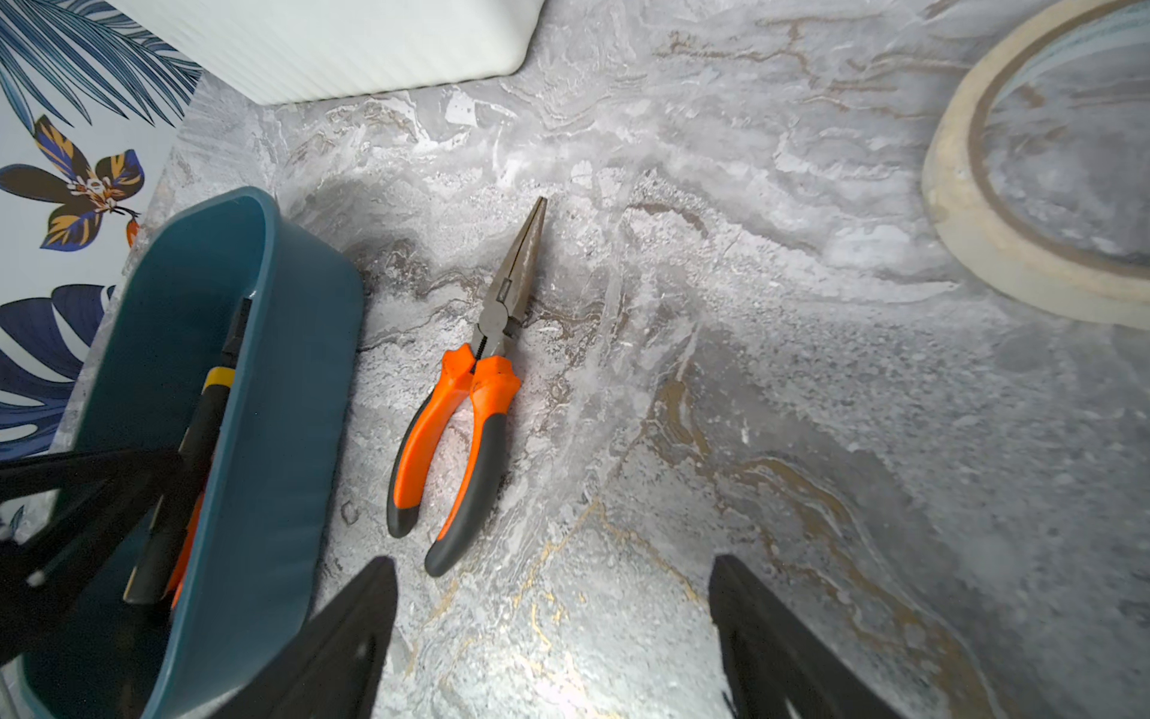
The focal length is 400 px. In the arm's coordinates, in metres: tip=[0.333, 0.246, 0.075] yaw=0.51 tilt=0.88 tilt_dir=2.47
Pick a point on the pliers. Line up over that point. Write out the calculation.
Pliers: at (477, 372)
Where the gripper would land: (631, 551)
Gap right in the image: about -0.060 m
Gap up in the image: about 0.065 m
Image right, in the arm's axes = (cos(yaw), sin(yaw)) = (cos(0.51), sin(0.51)) = (0.873, 0.488)
Image up, in the arm's axes = (-sin(yaw), cos(yaw)) = (-0.488, 0.873)
Move = gap right * image right + gap up * image up = -0.060 * (0.873, 0.488) + 0.065 * (-0.488, 0.873) = (-0.084, 0.027) m
New position = tip + move = (0.333, 0.246) + (-0.084, 0.027) = (0.249, 0.273) m
Length of the move = sqrt((-0.084)^2 + 0.027^2) = 0.088 m
Already lined up (within 0.02 m)? 0.088 >= 0.02, so no
